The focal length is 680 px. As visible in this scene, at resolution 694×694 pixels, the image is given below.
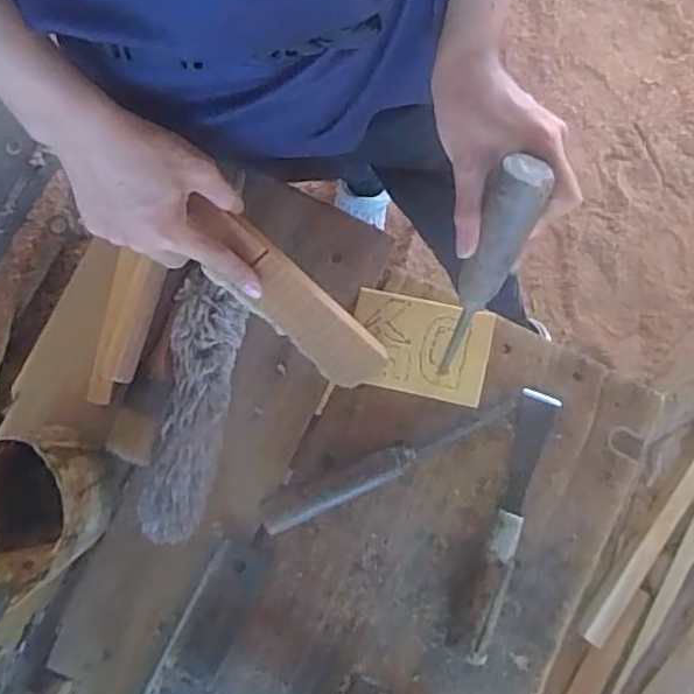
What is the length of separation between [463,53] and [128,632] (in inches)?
22.03

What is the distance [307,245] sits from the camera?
63.8cm

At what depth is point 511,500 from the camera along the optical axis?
63.2 cm

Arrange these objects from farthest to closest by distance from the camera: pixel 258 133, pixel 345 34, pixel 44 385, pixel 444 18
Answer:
pixel 44 385
pixel 258 133
pixel 444 18
pixel 345 34

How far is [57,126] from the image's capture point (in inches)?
17.07

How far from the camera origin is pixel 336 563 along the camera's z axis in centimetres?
65.1

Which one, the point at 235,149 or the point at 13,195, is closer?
the point at 235,149

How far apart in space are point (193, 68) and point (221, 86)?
0.028m

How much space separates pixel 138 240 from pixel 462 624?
16.26 inches

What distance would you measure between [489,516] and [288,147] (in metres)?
0.370

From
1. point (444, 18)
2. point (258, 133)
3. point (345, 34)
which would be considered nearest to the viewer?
point (345, 34)

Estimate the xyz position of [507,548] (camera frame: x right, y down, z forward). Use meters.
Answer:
(0.139, 0.167, 0.613)

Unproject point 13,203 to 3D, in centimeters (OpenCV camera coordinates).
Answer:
(-35.0, -15.5, 71.8)

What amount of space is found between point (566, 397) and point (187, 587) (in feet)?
1.248

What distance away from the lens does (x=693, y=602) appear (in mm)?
1423

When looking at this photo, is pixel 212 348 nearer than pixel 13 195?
Yes

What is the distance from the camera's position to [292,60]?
422 millimetres

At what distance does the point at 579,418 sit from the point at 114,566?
1.433 feet

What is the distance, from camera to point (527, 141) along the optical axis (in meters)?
0.441

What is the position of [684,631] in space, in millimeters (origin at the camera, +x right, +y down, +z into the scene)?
(662, 542, 1412)

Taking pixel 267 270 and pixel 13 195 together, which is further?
pixel 13 195

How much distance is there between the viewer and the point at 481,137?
44.5 cm

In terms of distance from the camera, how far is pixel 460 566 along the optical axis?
63.4 centimetres
